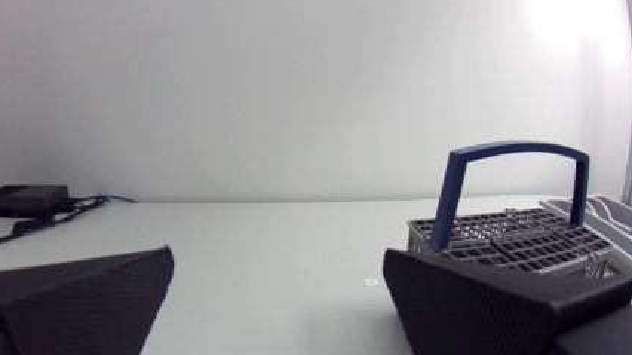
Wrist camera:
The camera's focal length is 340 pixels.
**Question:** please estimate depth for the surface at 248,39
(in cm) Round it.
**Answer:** That's 71 centimetres.

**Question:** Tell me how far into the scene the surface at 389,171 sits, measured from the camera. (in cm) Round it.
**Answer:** The surface at 389,171 sits about 83 centimetres away.

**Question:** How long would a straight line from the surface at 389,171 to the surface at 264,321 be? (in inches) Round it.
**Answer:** It comes to 22 inches.

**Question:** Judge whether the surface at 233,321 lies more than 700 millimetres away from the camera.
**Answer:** nope

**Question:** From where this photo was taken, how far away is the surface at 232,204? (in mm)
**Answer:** I'd estimate 770 millimetres.

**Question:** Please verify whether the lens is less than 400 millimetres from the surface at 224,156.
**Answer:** nope

